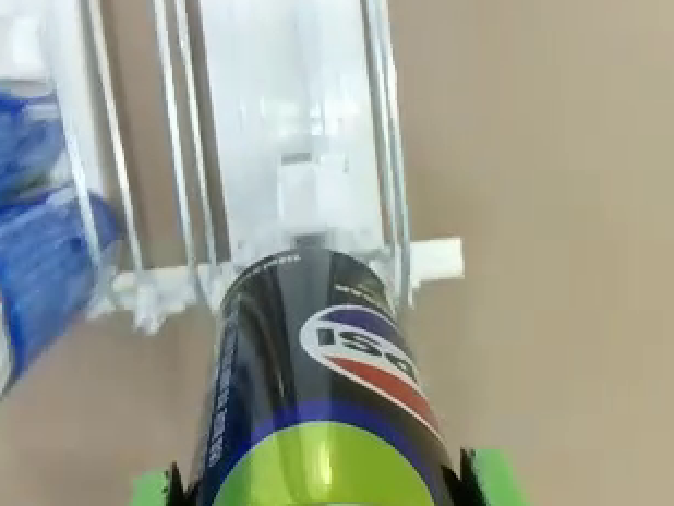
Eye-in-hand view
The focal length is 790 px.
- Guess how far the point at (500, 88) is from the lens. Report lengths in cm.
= 33
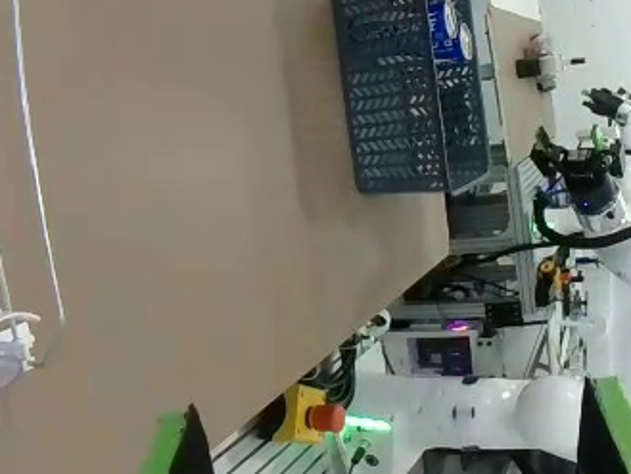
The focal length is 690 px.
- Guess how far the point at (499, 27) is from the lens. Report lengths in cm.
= 254
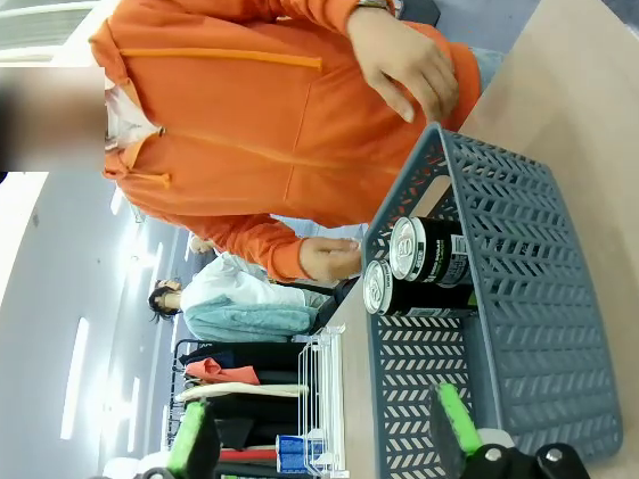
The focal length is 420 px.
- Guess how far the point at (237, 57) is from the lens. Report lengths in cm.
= 53
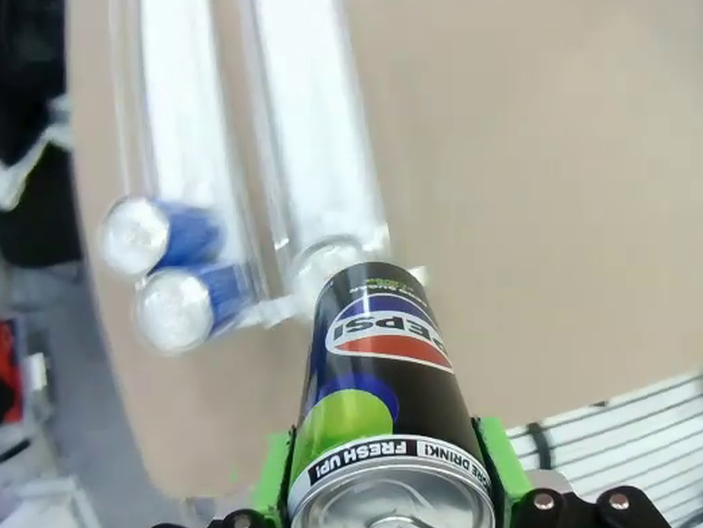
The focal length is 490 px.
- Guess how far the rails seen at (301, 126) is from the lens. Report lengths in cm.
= 42
